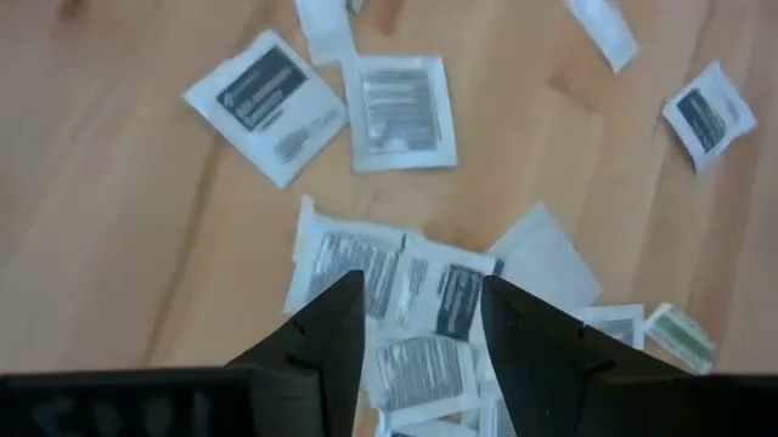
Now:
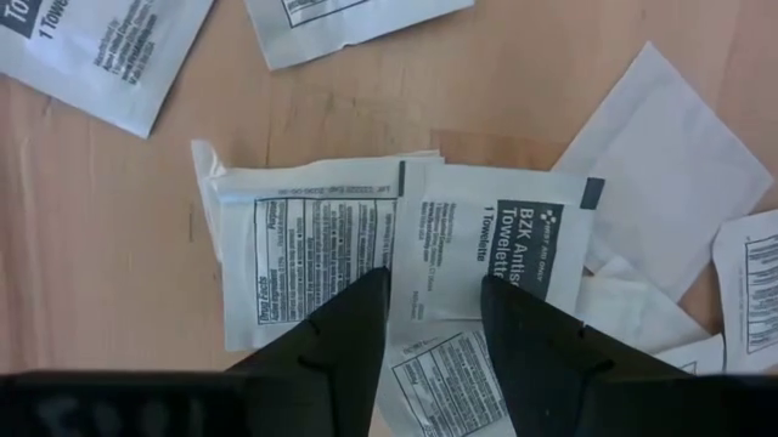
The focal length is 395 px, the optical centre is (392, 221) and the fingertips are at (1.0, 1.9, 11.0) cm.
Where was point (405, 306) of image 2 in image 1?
[394, 317]
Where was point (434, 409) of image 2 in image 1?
[394, 382]
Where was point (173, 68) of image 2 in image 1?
[305, 160]
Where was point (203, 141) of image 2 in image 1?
[309, 196]
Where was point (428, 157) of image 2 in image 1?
[419, 234]
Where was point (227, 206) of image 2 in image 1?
[309, 231]
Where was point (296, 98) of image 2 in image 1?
[360, 190]
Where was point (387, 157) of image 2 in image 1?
[398, 229]
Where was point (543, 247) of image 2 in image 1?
[471, 294]
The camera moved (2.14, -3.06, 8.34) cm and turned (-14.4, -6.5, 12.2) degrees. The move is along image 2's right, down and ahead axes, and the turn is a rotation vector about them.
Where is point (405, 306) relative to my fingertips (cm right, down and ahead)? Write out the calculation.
Match in image 1: (394, 317)
Lens distortion: small
With the camera's turn undone = (394, 317) rotated by (14.4, 6.5, -12.2) degrees = (448, 210)
Parallax in y = 210 − 306 = -96 px
Pixels from centre = 210 − 221 = -11 px
Depth = (focal length × move down − pixels from centre × move ahead) / parallax = (395 × (-3.06) − (-11) × 8.34) / (-96) = (-1208.7 − (-91.74)) / (-96) = -1116.96 / (-96) = 11.6 cm
Right of the camera = (x − centre x) × depth / focal length = (405 − 392) × 11.6 / 395 = 0.4 cm
Down from the camera = (y − centre y) × depth / focal length = (306 − 221) × 11.6 / 395 = 2.5 cm
Offset = (right, down, depth) − fingertips = (0.4, 2.5, 11.6) − (1.0, 1.9, 11.0) = (-0.6, 0.6, 0.6) cm
Would the fingertips close on that exact spot? yes
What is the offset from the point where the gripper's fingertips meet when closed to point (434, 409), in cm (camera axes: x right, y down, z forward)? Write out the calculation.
Match in image 1: (394, 382)
Lens distortion: small
With the camera's turn undone = (394, 382) rotated by (14.4, 6.5, -12.2) degrees = (459, 268)
Parallax in y = 268 − 409 = -141 px
Pixels from centre = 268 − 221 = 47 px
Depth = (focal length × move down − pixels from centre × move ahead) / parallax = (395 × (-3.06) − 47 × 8.34) / (-141) = (-1208.7 − 391.98) / (-141) = -1600.68 / (-141) = 11.4 cm
Right of the camera = (x − centre x) × depth / focal length = (434 − 392) × 11.4 / 395 = 1.2 cm
Down from the camera = (y − centre y) × depth / focal length = (409 − 221) × 11.4 / 395 = 5.4 cm
Offset = (right, down, depth) − fingertips = (1.2, 5.4, 11.4) − (1.0, 1.9, 11.0) = (0.2, 3.5, 0.4) cm
Would the fingertips close on that exact spot? no
